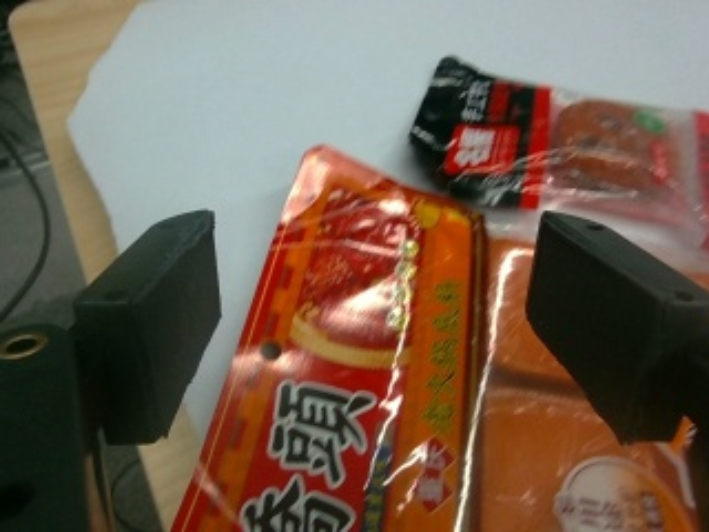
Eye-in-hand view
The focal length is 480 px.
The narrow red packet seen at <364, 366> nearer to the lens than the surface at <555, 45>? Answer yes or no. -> Yes
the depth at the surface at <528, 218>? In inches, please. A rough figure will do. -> 9 in
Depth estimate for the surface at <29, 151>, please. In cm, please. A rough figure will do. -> 118 cm
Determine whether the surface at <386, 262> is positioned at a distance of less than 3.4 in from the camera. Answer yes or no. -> No
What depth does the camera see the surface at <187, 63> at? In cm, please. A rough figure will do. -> 29 cm
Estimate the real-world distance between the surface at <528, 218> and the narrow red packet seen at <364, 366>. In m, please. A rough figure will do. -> 0.11 m
